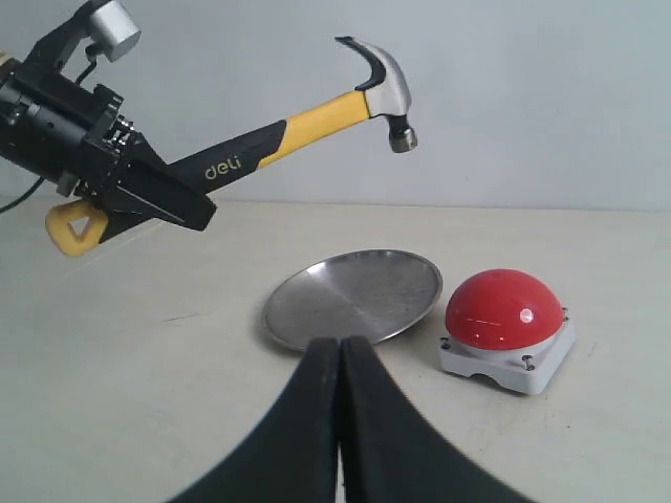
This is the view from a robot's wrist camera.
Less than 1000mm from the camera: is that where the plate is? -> Yes.
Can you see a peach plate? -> No.
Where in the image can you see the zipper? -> This photo doesn't show any zipper.
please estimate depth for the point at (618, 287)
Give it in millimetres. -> It's 492mm away.
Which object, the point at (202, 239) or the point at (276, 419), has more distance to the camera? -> That would be the point at (202, 239).
